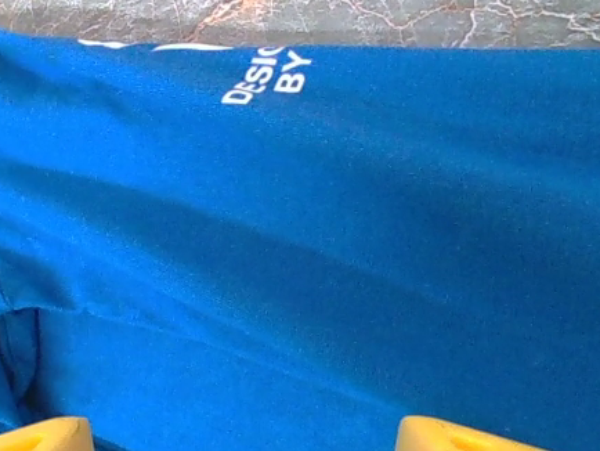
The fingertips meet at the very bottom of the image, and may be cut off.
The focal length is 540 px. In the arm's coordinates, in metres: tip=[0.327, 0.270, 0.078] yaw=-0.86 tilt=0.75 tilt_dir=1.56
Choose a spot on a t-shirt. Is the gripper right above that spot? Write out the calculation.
T-shirt: pixel (347, 216)
Where the gripper would land: (346, 388)
Offset right in the image ≈ 0.000 m
Offset up in the image ≈ 0.041 m
Image right, in the arm's axes = (cos(yaw), sin(yaw)) = (cos(-0.86), sin(-0.86)) = (0.652, -0.758)
Image up, in the arm's axes = (-sin(yaw), cos(yaw)) = (0.758, 0.652)
Move = offset right × image right + offset up × image up = 0.000 × (0.652, -0.758) + 0.041 × (0.758, 0.652) = (0.031, 0.027) m
Goal = tip + move = (0.327, 0.270) + (0.031, 0.027) = (0.358, 0.297) m
Distance to move = √(0.031² + 0.027²) = 0.041 m
Lined up (within 0.02 m)? 0.041 ≥ 0.02, so no
